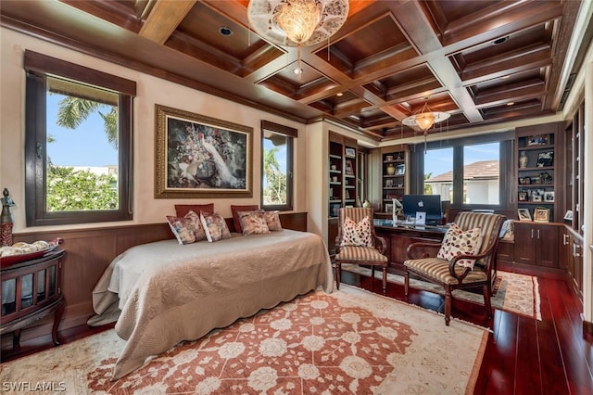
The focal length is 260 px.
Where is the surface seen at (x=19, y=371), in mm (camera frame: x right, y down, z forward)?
(-2002, 1258, 1851)

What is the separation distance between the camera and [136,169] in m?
2.97

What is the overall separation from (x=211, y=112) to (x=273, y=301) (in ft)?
8.89

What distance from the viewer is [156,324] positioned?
2008mm

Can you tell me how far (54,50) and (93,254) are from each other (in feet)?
6.64

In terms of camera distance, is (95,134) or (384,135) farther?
(384,135)

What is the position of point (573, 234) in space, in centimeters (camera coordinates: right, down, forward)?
(360, 48, 333)

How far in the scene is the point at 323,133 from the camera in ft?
16.5

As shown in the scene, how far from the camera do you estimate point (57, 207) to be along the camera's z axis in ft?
8.29

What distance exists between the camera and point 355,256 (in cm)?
345

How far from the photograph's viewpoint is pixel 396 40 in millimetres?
2793

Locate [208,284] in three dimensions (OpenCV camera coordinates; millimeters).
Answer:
(-804, 787, 2322)

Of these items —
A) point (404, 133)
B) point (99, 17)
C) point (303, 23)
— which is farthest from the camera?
point (404, 133)

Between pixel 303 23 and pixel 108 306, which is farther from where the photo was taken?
pixel 108 306

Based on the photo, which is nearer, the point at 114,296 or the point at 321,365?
the point at 321,365

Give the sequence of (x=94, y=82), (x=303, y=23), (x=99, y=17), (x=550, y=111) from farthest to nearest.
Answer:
(x=550, y=111) > (x=94, y=82) > (x=99, y=17) > (x=303, y=23)

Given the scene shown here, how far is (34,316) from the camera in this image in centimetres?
194

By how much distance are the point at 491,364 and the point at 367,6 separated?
304cm

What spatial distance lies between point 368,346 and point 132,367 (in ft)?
6.02

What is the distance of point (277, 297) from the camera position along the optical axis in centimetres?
294

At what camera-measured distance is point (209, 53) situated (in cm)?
297

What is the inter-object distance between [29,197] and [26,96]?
910mm

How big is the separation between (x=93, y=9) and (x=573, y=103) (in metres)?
5.71
